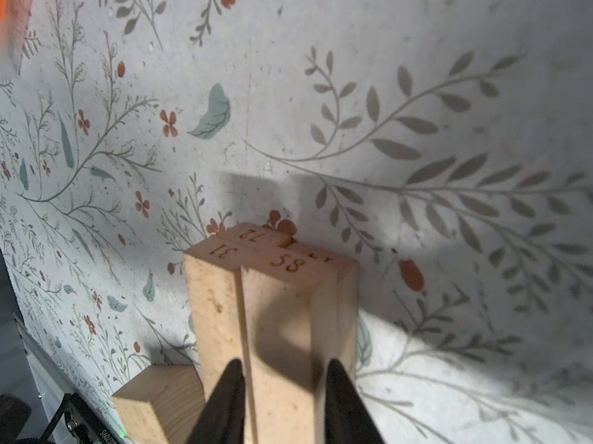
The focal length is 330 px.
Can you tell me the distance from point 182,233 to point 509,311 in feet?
0.440

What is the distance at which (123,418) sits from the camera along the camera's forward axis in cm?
21.0

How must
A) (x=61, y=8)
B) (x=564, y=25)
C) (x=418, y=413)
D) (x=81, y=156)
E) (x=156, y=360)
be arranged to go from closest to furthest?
(x=564, y=25) < (x=418, y=413) < (x=61, y=8) < (x=81, y=156) < (x=156, y=360)

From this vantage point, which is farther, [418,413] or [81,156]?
[81,156]

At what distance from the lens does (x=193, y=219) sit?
152 millimetres

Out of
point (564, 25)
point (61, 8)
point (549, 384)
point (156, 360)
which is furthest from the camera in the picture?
point (156, 360)

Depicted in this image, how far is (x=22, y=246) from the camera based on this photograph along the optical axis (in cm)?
35.0

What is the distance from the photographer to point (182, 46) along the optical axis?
0.120 metres

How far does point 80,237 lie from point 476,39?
26.9cm

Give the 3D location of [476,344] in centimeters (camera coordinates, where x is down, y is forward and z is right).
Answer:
(3.1, 9.5, 4.9)

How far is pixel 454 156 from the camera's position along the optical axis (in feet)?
0.265

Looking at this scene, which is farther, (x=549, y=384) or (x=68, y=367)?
(x=68, y=367)

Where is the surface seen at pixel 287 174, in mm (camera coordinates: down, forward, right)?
(-16, 112, -3)

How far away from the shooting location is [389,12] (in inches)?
3.05

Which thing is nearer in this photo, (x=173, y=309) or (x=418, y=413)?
(x=418, y=413)

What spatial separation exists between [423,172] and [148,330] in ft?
0.667

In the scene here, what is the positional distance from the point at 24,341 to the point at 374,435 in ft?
2.169

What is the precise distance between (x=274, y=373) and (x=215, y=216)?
6.6 centimetres

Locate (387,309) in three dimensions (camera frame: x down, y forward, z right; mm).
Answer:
(26, 108, 28)

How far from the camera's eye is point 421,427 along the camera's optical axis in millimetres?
116

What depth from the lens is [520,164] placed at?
0.074m

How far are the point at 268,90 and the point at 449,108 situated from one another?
0.055 meters

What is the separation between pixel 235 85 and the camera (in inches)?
4.39
